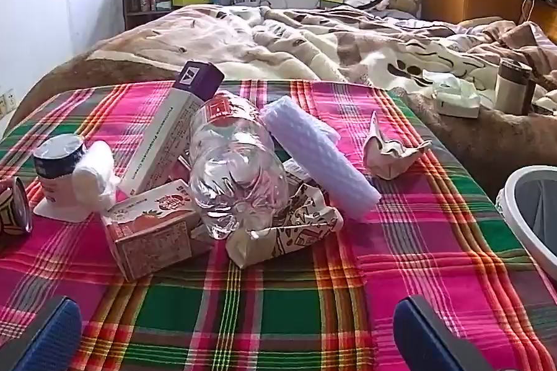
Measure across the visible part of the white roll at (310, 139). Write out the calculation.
True size ≈ 11.2 cm
Edge pixels: (273, 101), (374, 207)
Size in pixels = sqrt((374 - 273)^2 + (207 - 101)^2) = 146 px
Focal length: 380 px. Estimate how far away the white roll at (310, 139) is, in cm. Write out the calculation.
Distance = focal length * true size / size in pixels = 380 * 11.2 / 146 = 29.2 cm
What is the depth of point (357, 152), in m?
0.395
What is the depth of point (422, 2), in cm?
230.6
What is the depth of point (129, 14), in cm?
233.5
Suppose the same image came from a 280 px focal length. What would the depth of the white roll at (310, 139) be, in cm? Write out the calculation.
Distance = focal length * true size / size in pixels = 280 * 11.2 / 146 = 21.5 cm
